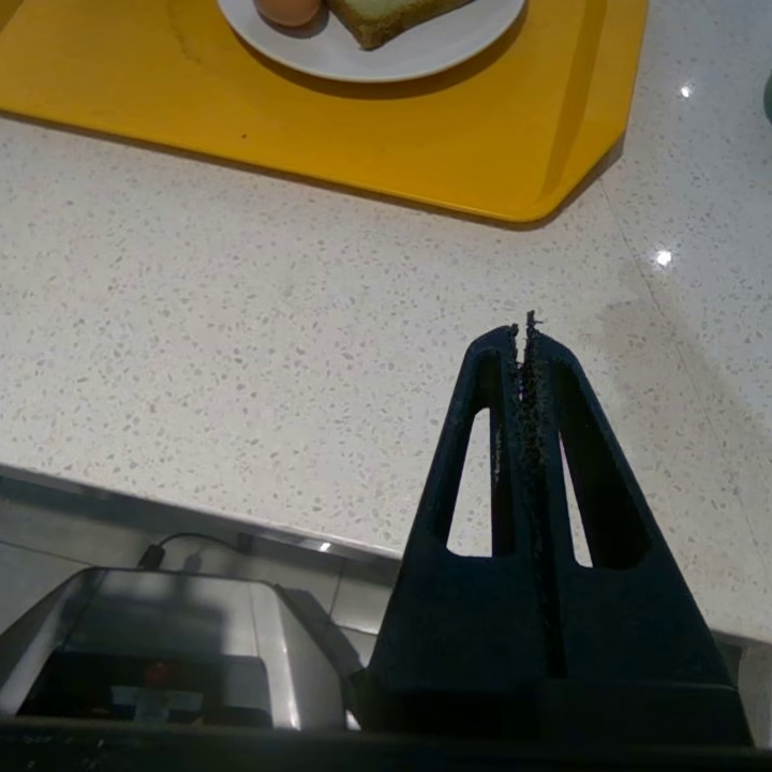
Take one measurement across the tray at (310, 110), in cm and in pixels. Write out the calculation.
Actual size ≈ 36.0 cm
Edges: (3, 110), (627, 110)
Size in the image = 627 - 3 = 624 px
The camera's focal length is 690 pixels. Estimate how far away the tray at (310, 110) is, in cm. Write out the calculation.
Distance from the camera = focal length * actual size / size in the image = 690 * 36.0 / 624 = 39.8 cm
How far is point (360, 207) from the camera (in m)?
0.391
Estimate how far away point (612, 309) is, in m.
0.371
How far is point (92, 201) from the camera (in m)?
0.387
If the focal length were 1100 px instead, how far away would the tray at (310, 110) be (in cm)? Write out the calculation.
Distance from the camera = focal length * actual size / size in the image = 1100 * 36.0 / 624 = 63.5 cm
